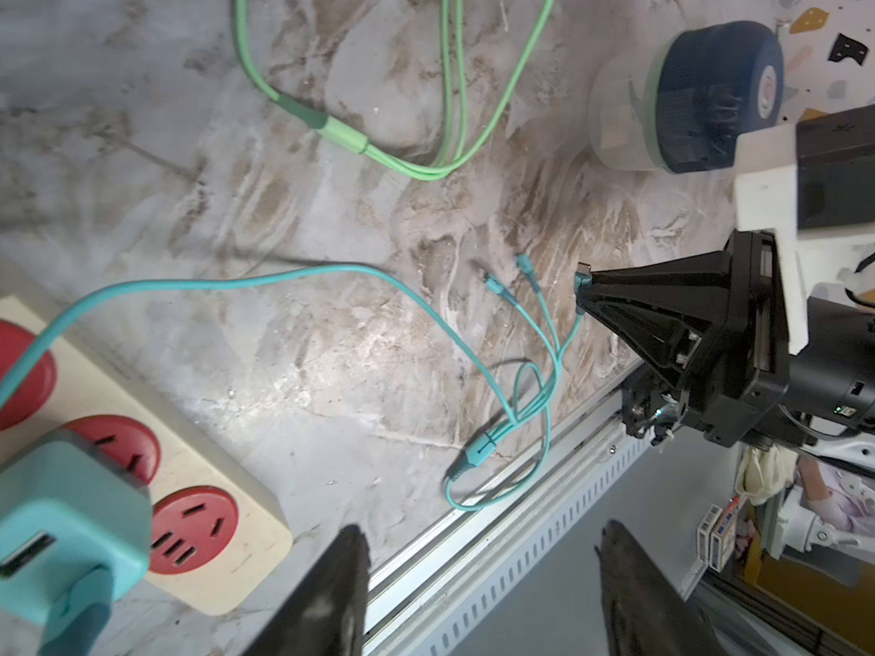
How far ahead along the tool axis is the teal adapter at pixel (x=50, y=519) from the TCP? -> approx. 1.2 cm
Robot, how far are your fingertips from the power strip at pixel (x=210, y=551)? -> approx. 15.5 cm
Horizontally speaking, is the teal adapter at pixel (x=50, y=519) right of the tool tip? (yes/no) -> no
